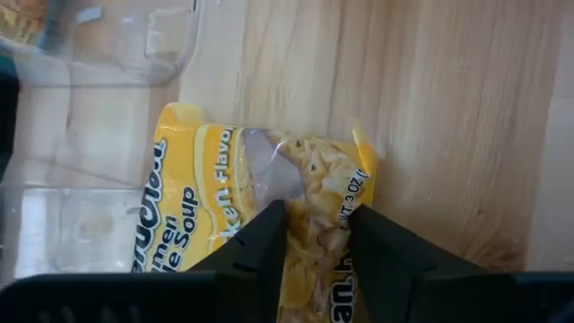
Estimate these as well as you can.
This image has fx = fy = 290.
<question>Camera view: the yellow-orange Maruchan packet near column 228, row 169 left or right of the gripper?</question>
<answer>Left</answer>
